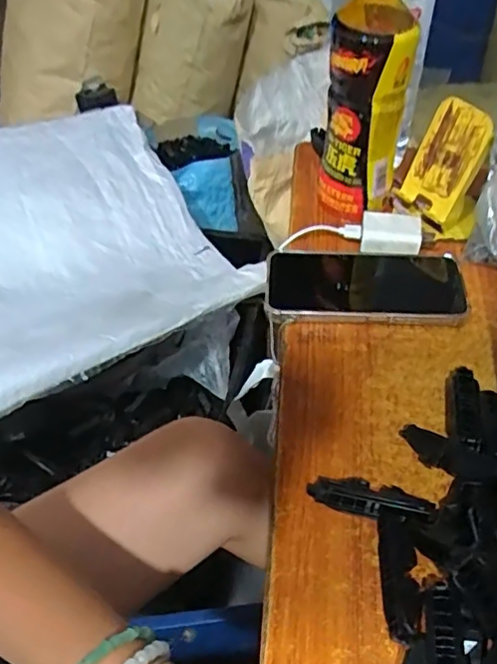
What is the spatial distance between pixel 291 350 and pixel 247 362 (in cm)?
42.3

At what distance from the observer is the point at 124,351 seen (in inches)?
28.36

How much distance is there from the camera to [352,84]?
50.3 cm

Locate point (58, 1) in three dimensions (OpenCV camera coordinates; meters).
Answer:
(-0.368, -0.627, 1.365)

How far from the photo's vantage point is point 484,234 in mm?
505

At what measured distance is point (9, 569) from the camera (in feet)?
0.942

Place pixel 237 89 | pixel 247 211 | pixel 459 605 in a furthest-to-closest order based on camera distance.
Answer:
pixel 237 89
pixel 247 211
pixel 459 605

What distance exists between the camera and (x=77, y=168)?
0.954m

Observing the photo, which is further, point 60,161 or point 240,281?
point 60,161

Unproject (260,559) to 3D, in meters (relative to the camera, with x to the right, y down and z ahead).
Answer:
(0.010, 0.195, 0.450)

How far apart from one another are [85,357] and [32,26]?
98.9 centimetres

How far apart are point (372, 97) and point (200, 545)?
1.249ft

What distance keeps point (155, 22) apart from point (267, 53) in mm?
234

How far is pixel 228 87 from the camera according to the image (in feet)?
4.704

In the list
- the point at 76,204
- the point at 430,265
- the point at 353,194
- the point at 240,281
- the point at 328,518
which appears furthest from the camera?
the point at 76,204

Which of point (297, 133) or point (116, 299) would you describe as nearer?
point (116, 299)

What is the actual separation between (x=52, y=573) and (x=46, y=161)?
0.766 meters

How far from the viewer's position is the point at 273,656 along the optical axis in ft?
0.911

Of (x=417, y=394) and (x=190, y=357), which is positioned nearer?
(x=417, y=394)

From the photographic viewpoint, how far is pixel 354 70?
0.495 m

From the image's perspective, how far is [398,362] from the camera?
0.439 m

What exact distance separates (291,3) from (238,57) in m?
0.177

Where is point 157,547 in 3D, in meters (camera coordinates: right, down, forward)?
(-0.068, 0.163, 0.404)
